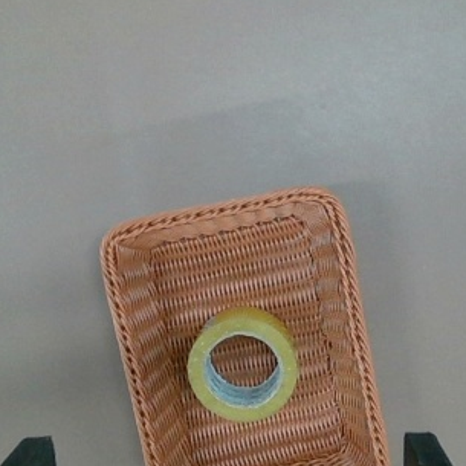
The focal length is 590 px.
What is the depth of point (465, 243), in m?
0.638
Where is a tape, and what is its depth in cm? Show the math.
Position in the image: (233, 402)
Opposite edges: (242, 307), (242, 420)
Size in pixels = 420 - 307 = 113 px
Physical size ≈ 11.7 cm
Depth = focal length * physical size / size in pixels = 590 * 11.7 / 113 = 61.1 cm
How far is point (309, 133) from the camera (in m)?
0.626
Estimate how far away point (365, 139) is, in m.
0.626
